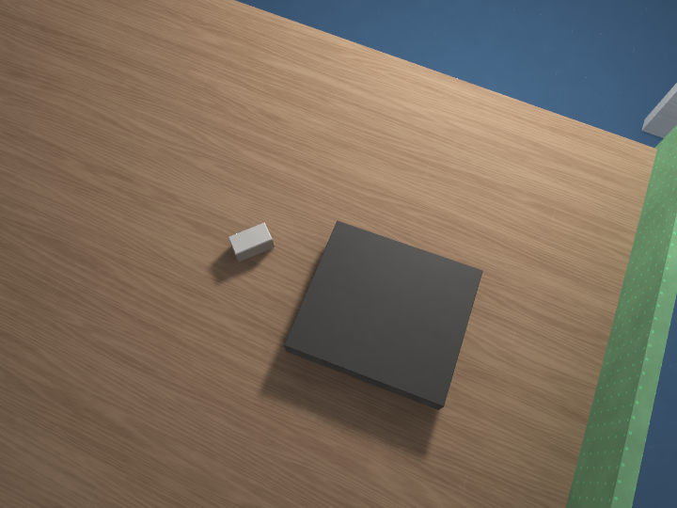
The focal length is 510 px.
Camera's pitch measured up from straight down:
23 deg
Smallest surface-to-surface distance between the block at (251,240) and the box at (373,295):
7.7 centimeters
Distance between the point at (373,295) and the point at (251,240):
19.4 centimeters
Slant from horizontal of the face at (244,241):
0 deg
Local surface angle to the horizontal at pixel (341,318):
0 deg
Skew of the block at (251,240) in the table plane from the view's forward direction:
64 deg
